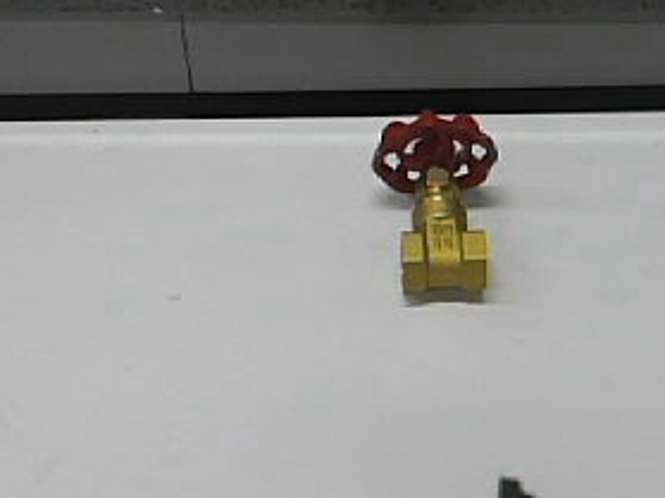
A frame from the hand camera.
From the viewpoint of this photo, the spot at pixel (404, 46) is 0.55 metres away.
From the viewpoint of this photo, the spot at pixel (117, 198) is 0.52 metres away.
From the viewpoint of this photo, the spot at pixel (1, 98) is 0.57 metres away.
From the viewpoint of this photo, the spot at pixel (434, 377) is 0.44 metres away.
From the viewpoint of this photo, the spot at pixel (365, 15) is 0.53 metres away.
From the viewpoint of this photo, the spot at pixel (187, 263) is 0.49 metres away.
